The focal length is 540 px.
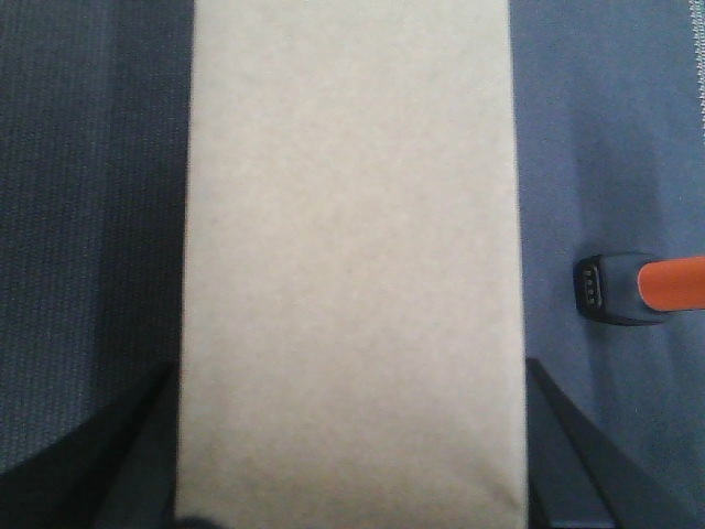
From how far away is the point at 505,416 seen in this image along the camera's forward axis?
75 millimetres

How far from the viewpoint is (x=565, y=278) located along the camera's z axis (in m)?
0.331

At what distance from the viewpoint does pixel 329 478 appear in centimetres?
7.3

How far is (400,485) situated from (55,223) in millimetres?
162

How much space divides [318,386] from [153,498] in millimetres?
30

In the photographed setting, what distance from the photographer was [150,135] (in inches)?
8.28

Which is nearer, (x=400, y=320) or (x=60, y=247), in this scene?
(x=400, y=320)

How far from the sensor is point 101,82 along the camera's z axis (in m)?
0.206

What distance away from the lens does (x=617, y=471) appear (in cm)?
7.0

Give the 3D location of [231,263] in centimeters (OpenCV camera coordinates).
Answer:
(-1.6, 0.3, 7.9)

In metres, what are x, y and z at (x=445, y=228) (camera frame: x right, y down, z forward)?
(0.015, -0.002, 0.080)

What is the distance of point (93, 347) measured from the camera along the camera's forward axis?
0.186m

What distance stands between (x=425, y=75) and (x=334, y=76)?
1.4cm

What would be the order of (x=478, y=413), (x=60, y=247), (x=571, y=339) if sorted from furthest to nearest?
(x=571, y=339) → (x=60, y=247) → (x=478, y=413)

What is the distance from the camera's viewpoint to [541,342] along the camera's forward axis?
31.0 cm

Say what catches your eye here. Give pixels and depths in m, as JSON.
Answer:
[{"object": "package", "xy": [347, 254], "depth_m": 0.079}]

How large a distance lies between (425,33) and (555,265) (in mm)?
273

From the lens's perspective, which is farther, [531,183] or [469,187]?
[531,183]
